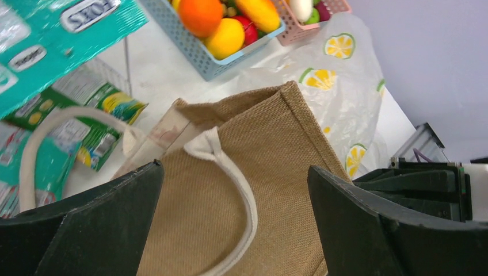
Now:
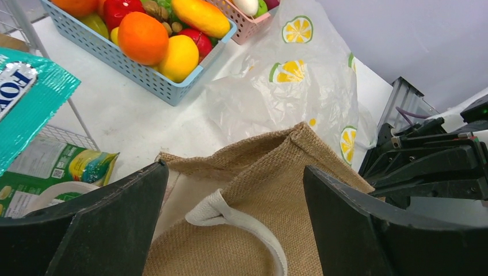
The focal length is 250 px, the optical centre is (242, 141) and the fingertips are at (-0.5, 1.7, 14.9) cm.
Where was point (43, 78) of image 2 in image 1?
[121, 9]
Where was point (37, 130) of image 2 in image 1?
[104, 48]
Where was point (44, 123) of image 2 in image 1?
[110, 44]
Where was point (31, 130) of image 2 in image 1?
[99, 47]
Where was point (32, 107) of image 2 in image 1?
[106, 29]
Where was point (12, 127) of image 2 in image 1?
[88, 39]
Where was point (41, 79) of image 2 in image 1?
[119, 10]
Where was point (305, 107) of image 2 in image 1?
[324, 114]
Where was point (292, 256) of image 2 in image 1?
[265, 228]
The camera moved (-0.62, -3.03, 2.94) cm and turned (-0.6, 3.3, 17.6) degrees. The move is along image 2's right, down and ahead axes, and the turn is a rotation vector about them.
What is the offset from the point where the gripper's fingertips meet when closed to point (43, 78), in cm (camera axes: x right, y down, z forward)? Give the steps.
Match in image 1: (121, 9)
Lens distortion: small
Without the rotation = (121, 9) rotated by (0.6, -3.3, -17.6) degrees = (66, 48)
Shift in y = 48 − 78 = -30 px
Pixels from centre = 48 − 141 = -93 px
Depth = (focal length × move down − pixels from centre × move ahead) ÷ shift = (250 × (-3.03) − (-93) × 2.94) ÷ (-30) = (-757.5 − (-273.42)) ÷ (-30) = -484.08 ÷ (-30) = 16.1 cm
Right of the camera ≈ -13.0 cm
Down from the camera ≈ -4.1 cm
From the fingertips = (right, down, depth) − fingertips = (-13.0, -4.1, 16.1) − (-0.5, 1.7, 14.9) = (-12.5, -5.8, 1.2) cm
Would closing now pinch that exact spot? no
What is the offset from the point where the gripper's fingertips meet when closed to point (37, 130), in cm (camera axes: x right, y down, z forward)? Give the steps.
Match in image 1: (104, 48)
Lens distortion: small
Without the rotation = (104, 48) rotated by (0.6, -3.3, -17.6) degrees = (61, 92)
Shift in y = 92 − 130 = -38 px
Pixels from centre = 92 − 141 = -49 px
Depth = (focal length × move down − pixels from centre × move ahead) ÷ shift = (250 × (-3.03) − (-49) × 2.94) ÷ (-38) = (-757.5 − (-144.06)) ÷ (-38) = -613.44 ÷ (-38) = 16.1 cm
Right of the camera ≈ -13.4 cm
Down from the camera ≈ -0.7 cm
From the fingertips = (right, down, depth) − fingertips = (-13.4, -0.7, 16.1) − (-0.5, 1.7, 14.9) = (-12.9, -2.4, 1.2) cm
Would closing now pinch that exact spot? no
